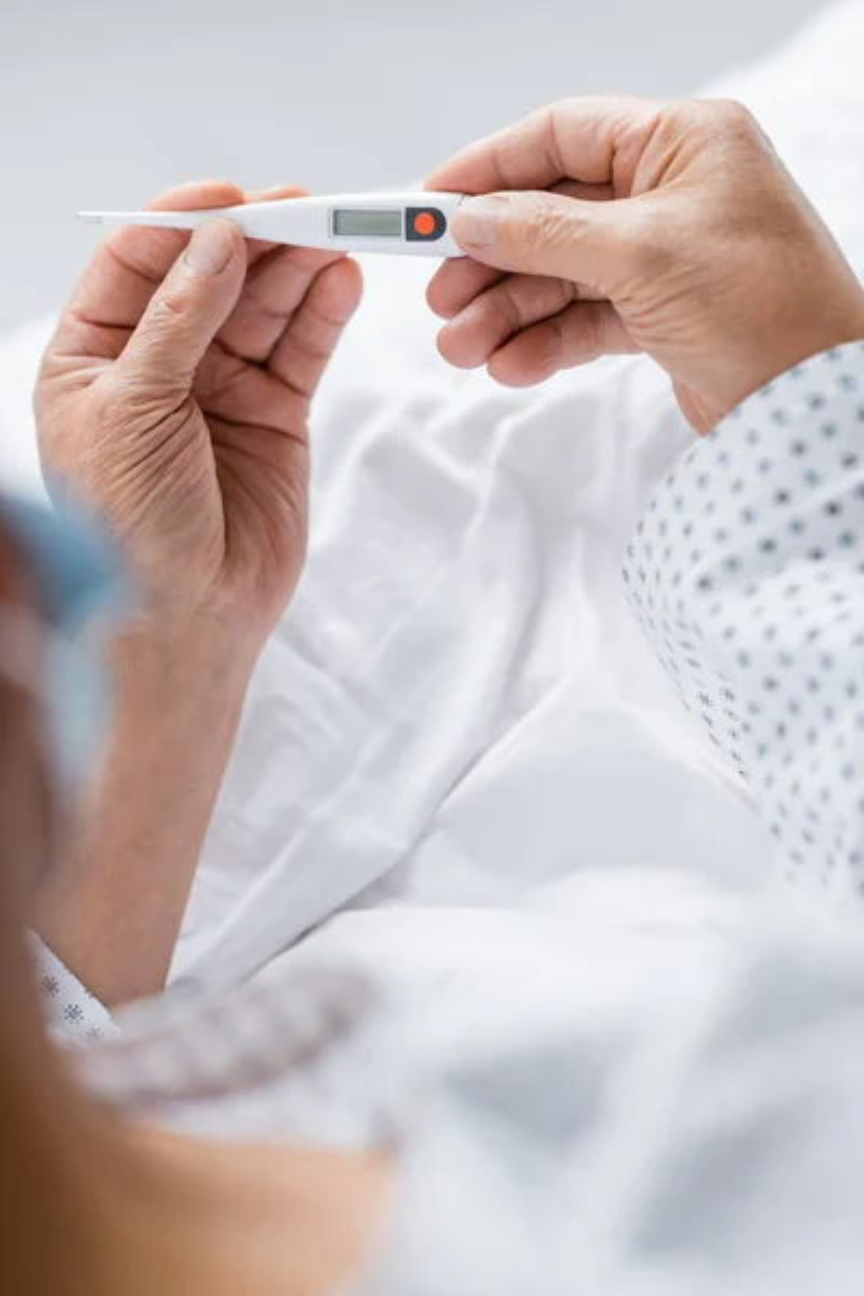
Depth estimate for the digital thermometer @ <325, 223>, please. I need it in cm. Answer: Approx. 72.5 cm.
